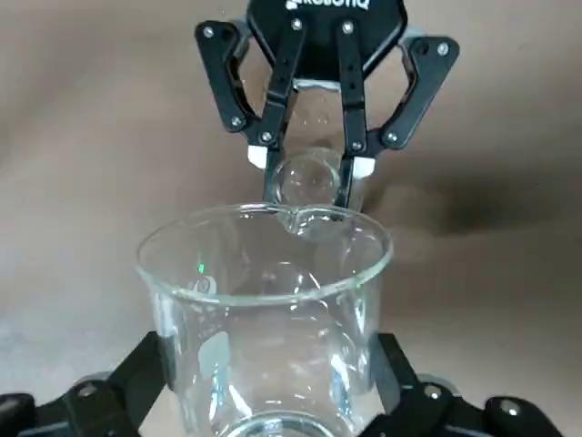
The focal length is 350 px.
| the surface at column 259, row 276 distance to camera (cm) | 21.9 |
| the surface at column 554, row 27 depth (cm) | 34.5 |
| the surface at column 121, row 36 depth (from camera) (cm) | 35.9 |
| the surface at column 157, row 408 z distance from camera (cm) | 37.6 |
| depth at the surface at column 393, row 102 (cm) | 35.3 |
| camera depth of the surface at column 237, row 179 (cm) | 36.1 |
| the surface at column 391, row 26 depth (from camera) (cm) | 17.6 |
